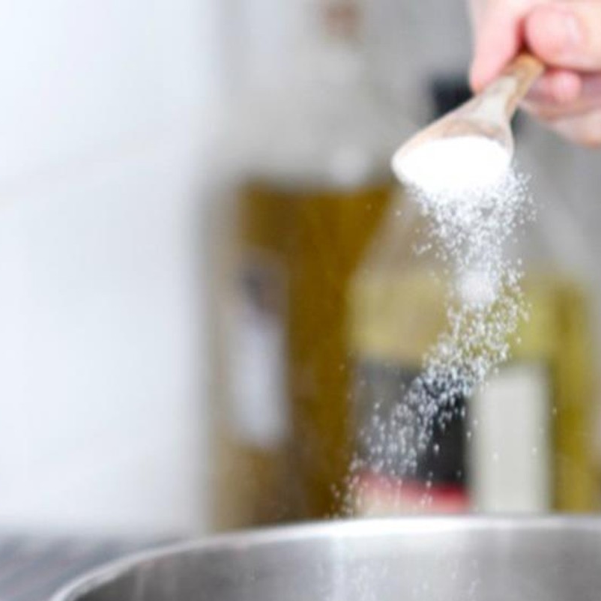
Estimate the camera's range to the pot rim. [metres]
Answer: 0.922
